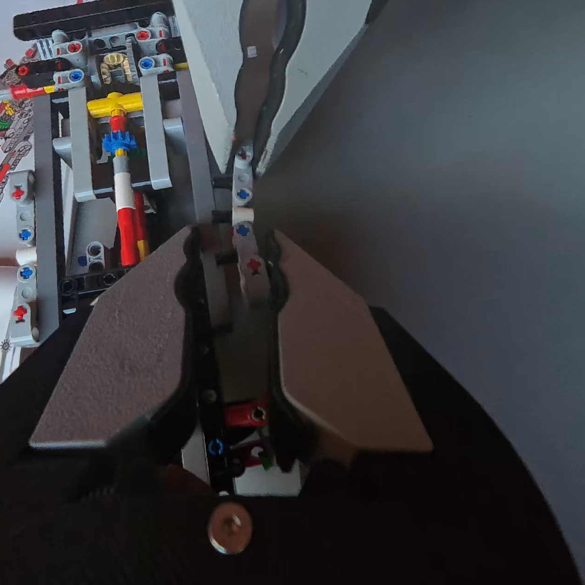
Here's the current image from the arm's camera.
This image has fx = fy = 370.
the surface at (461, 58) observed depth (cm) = 19.9
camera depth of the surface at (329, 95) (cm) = 20.0
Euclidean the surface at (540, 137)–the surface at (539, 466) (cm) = 14.2
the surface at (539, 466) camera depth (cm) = 16.4
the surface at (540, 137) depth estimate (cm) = 18.9
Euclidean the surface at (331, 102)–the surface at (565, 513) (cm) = 20.3
